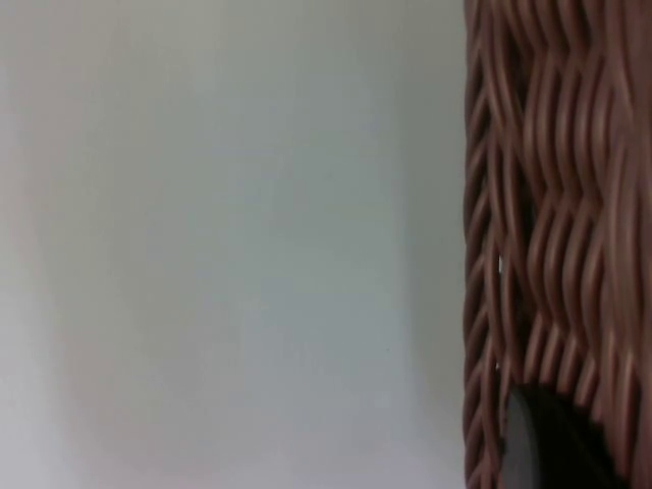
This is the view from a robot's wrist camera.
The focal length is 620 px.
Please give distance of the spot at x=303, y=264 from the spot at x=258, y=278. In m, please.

0.022

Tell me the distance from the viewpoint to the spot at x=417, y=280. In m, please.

0.304

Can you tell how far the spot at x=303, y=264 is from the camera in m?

0.279

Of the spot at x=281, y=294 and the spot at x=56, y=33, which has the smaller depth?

spot at x=56, y=33

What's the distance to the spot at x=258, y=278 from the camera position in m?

0.271

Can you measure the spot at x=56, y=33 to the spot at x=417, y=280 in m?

0.186

